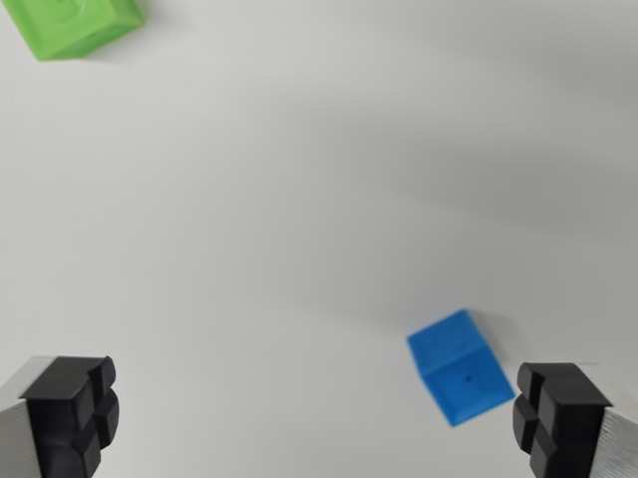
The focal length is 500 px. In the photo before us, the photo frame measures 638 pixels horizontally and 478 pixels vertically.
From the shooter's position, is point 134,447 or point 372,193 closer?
point 372,193

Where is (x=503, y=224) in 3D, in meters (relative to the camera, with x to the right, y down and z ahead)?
(0.133, -0.012, 0.379)

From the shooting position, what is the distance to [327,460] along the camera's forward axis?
44.8cm

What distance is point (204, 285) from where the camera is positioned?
0.390 meters

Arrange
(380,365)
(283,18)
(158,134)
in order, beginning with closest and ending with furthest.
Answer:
(283,18) → (158,134) → (380,365)

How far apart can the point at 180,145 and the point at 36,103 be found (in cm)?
9.8

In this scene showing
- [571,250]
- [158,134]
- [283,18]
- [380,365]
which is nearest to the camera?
[283,18]

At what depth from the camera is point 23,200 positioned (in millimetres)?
365

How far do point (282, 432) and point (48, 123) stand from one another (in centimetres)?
30.2

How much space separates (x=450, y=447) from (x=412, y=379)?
0.079m

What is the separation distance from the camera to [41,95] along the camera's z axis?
34.1cm

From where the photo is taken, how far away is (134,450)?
439mm

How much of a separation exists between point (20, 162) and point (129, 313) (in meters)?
0.133

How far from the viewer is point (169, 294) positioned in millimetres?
392

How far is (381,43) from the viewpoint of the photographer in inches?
13.21

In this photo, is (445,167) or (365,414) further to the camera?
(365,414)

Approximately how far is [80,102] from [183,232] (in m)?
0.111

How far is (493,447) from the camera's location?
1.466 feet

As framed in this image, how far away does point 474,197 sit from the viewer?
1.220ft

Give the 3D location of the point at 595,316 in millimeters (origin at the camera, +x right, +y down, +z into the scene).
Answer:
(215, 60, 407)

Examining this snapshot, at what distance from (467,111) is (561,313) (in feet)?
0.595

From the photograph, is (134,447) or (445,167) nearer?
(445,167)

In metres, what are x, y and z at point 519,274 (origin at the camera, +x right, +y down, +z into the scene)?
(0.150, 0.026, 0.393)
